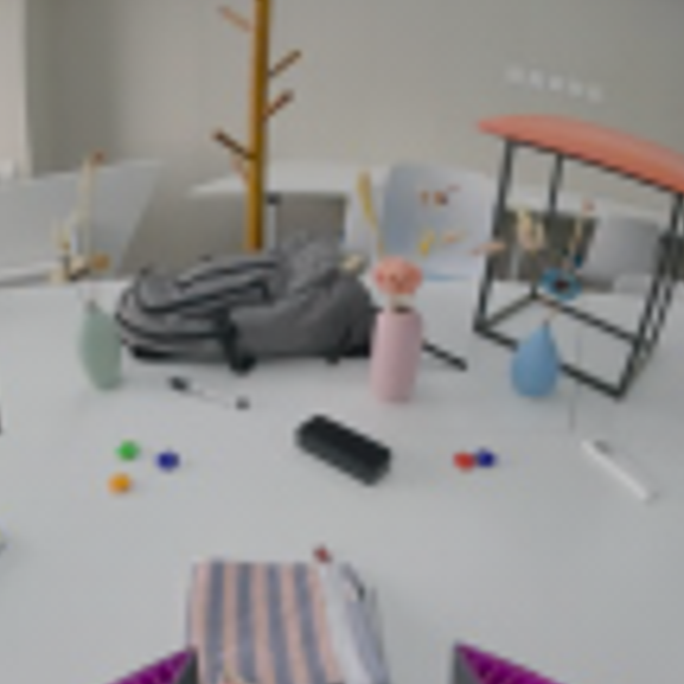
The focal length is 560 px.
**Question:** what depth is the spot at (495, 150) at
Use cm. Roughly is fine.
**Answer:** 282

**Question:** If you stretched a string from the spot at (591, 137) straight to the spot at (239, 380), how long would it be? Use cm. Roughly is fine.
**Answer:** 72

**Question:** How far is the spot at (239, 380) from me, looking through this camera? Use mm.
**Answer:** 930

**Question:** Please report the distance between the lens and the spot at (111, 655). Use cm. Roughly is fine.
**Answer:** 45

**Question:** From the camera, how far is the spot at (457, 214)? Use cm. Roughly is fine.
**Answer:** 191

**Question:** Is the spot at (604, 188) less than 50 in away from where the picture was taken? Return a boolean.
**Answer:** false

